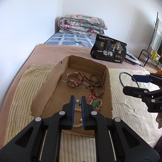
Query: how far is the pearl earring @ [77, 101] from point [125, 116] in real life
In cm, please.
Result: 17.8 cm
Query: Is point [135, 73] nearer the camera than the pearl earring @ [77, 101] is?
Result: No
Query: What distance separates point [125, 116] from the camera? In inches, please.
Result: 8.4 in
